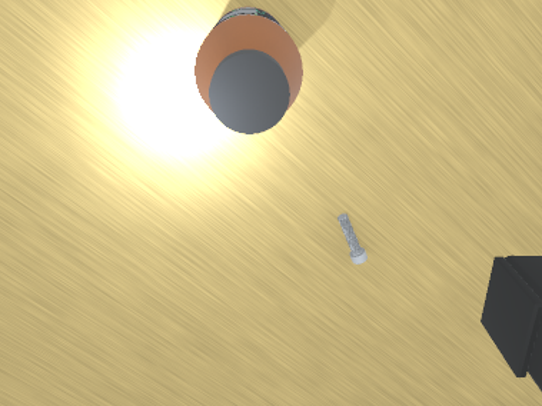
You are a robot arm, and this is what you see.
[request] Of the bolt seen at (352, 240) and the bottle seen at (248, 75), which has the smaller depth? Answer in a sentence.
[reply] The bottle is nearer.
[request] Of the point at (346, 32) and the point at (125, 359), which has the smaller depth? Answer in a sentence.
[reply] The point at (346, 32) is nearer.
[request] Not the pixel distance, the real one: how far is the bottle seen at (248, 75) from the point at (49, 329), in millimeters? Tell me briefly.
[reply] Just about 326 mm.
[request] Work out how far the point at (508, 192) is from the camera's viewpoint. (in millimeters) Tell me briefly.
[reply] Roughly 379 mm from the viewpoint.
[request] distance from camera to the point at (49, 329), in millimeters? Tell me briefly.
[reply] 411 mm from the camera.
[request] the depth at the point at (449, 208), in millimeters? Answer in a sentence.
[reply] The point at (449, 208) sits about 382 mm away.
[request] please estimate depth for the point at (303, 125)
(in millimeters) Tell me briefly.
[reply] Estimated at 351 mm.
